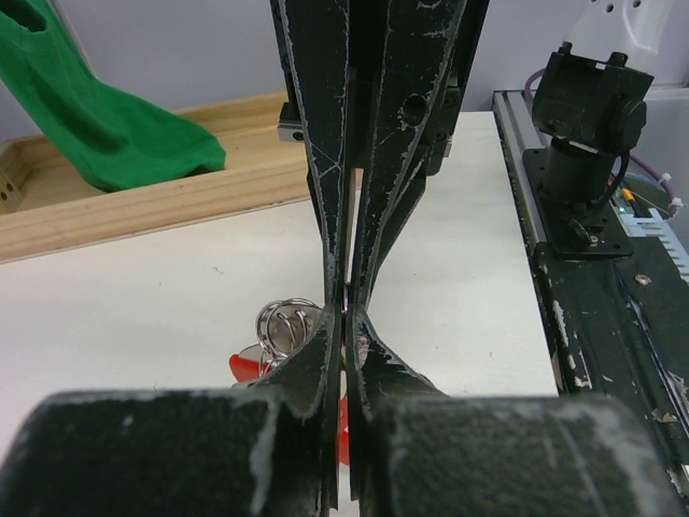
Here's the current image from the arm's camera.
**Question:** Determine whether the surface at (236, 450) is positioned farther from the camera than the surface at (9, 355).
**Answer:** No.

**Question:** Camera-to-surface at (39, 345) range in meters?
**Answer:** 0.376

**Question:** how far between the surface at (9, 355) and the surface at (213, 189)
In meters, please.
**Answer:** 0.244

**Question:** For this image, determine the depth of the surface at (346, 102). In meters, please.
**Answer:** 0.130

**Question:** Report the point-to-point distance between the surface at (346, 102) and the surface at (162, 92). In meters, please.
**Answer:** 0.753

**Question:** So is the surface at (213, 189) further from the camera than 0.2 m, would you say?
**Answer:** Yes.

**Question:** Compute the norm of the vector from the surface at (39, 345) to the surface at (54, 38). In meters, please.
**Answer:** 0.280

**Question:** Tell me how far into the scene the surface at (54, 38) sits, measured from the camera. In meters, please.
**Answer:** 0.379

